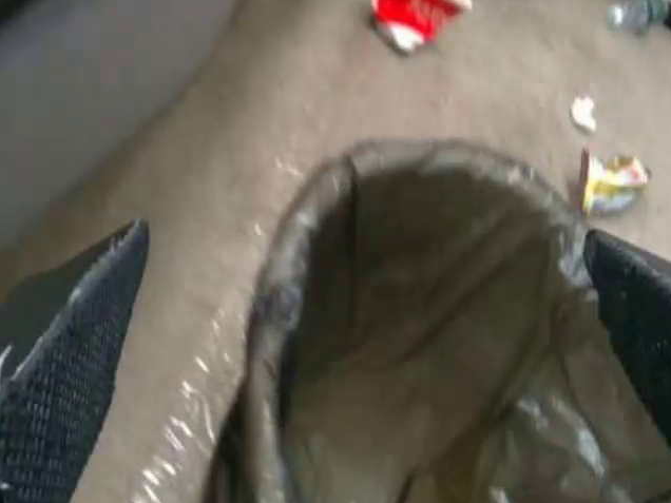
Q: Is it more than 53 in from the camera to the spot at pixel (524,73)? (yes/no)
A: no
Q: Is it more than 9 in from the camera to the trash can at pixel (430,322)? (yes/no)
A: yes
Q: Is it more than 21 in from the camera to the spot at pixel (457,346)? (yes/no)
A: no
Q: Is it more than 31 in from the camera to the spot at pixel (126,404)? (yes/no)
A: no
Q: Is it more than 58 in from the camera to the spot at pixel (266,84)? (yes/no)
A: no
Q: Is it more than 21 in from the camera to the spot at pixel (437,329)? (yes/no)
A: no
